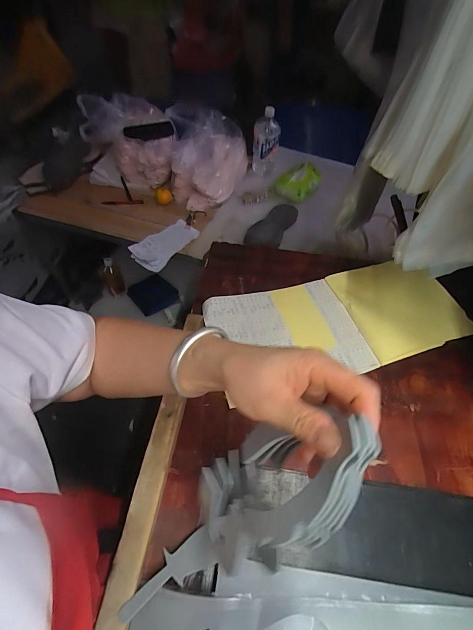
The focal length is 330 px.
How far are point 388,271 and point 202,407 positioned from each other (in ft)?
1.473

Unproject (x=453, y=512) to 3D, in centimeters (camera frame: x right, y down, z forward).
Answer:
(27.3, 24.9, 41.3)

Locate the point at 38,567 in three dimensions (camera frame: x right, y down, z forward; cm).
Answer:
(-12.6, 16.0, 20.8)

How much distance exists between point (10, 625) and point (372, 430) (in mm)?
236

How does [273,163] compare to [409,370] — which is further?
[273,163]

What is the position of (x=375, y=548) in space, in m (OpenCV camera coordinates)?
(0.168, 0.282, 0.396)

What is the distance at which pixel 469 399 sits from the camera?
509 mm

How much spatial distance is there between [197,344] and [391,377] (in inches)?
15.20

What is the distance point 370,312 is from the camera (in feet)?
1.975

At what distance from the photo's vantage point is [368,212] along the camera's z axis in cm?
67.8

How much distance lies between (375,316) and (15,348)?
54.6 cm

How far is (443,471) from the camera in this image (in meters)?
0.453

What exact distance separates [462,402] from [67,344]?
55.4 centimetres

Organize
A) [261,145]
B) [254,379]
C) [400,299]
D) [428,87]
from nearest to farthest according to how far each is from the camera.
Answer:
[254,379], [428,87], [400,299], [261,145]

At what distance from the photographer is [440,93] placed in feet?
1.147

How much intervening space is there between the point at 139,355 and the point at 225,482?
142mm

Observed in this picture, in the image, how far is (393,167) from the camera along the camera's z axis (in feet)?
1.405

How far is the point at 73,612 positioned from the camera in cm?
23.8

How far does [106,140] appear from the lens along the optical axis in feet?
3.444

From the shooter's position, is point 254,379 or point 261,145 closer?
point 254,379

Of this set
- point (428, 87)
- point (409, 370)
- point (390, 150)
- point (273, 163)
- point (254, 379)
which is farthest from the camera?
point (273, 163)

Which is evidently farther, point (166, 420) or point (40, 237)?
point (40, 237)

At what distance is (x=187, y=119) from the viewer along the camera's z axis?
1.076 metres
